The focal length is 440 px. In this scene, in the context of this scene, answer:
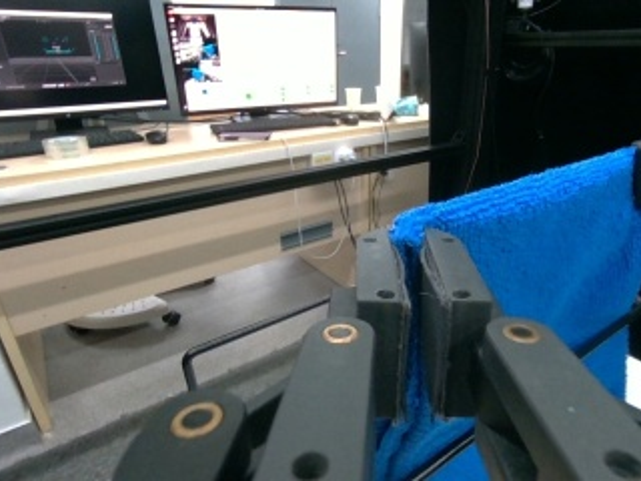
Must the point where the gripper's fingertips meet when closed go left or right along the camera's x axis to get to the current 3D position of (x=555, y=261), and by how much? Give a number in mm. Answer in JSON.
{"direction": "right", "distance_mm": 61}

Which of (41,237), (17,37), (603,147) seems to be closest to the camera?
(41,237)

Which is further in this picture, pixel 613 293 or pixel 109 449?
pixel 109 449

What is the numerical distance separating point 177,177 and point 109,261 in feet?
0.997

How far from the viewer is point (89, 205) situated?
1.146 m

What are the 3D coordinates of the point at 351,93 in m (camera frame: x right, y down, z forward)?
(0.144, -0.664, 1.947)

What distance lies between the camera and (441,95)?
1.315m

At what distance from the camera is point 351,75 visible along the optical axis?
13.895ft

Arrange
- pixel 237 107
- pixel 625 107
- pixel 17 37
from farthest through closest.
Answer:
pixel 237 107
pixel 17 37
pixel 625 107

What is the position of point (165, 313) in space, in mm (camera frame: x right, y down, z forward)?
(-592, 282, 1729)

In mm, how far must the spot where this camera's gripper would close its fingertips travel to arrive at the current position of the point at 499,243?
30

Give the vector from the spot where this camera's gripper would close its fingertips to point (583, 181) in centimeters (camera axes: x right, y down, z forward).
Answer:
(7.4, -2.8, 3.7)

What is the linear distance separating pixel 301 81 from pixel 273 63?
130 mm

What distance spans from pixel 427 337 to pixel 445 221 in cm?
3.5

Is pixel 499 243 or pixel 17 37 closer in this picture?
pixel 499 243

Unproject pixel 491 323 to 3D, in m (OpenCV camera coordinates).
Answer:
(0.028, 0.013, 0.067)

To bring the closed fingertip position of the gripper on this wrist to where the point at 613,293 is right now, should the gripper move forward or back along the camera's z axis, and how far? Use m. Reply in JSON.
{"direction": "forward", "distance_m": 0.060}

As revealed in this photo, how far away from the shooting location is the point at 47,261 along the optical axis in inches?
46.68

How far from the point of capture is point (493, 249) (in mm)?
115

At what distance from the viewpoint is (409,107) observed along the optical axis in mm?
1769

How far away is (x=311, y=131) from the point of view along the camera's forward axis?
4.903ft

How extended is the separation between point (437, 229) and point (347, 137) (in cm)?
141.3

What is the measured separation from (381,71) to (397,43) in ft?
1.021

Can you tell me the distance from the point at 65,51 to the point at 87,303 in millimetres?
758

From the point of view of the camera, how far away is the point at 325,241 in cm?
161.6

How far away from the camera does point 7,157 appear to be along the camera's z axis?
1196 mm

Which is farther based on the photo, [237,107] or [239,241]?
[237,107]
